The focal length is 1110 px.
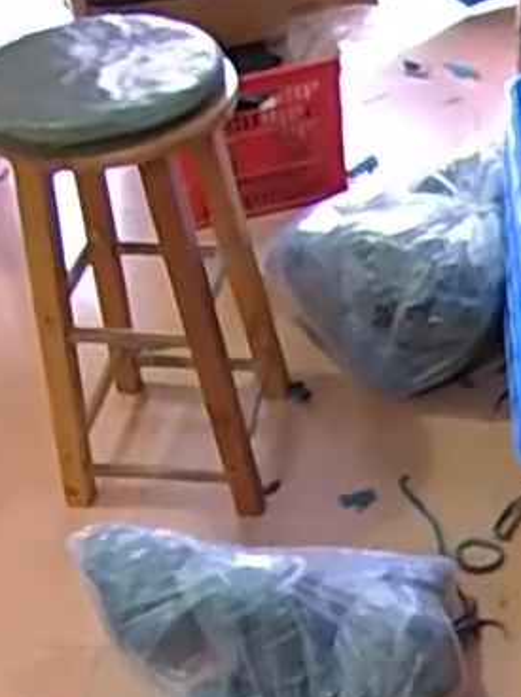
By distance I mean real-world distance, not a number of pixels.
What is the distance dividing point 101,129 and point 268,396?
0.61m

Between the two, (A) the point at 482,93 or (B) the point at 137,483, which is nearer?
(B) the point at 137,483

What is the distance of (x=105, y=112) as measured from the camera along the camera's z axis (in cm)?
124.9

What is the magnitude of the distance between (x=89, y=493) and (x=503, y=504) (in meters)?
0.60

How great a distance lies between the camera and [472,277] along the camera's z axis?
1529 millimetres

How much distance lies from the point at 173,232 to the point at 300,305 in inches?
20.52

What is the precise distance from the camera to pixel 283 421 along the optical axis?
1699mm

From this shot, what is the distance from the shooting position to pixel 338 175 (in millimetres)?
2173

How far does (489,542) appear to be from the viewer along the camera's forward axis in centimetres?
146.2

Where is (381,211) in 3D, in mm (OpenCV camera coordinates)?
(180, -198, 1654)

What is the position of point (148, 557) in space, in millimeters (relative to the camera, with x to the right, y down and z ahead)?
(-121, 227, 1192)

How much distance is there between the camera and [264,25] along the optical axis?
6.932 feet

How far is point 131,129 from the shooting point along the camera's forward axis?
122.2 cm

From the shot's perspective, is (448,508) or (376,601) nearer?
(376,601)

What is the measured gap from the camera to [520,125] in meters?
1.60

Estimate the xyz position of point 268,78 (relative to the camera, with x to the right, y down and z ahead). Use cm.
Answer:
(1.8, -48.2, 209.1)

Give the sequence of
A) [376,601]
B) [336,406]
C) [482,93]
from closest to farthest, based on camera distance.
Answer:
1. [376,601]
2. [336,406]
3. [482,93]

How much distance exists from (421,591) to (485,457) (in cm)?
42.4

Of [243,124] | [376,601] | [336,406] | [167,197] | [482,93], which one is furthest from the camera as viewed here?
[482,93]

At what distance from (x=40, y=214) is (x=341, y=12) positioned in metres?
0.97

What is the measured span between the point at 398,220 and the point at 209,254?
284 millimetres

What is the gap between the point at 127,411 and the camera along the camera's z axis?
1761mm

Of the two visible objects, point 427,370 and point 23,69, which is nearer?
point 23,69
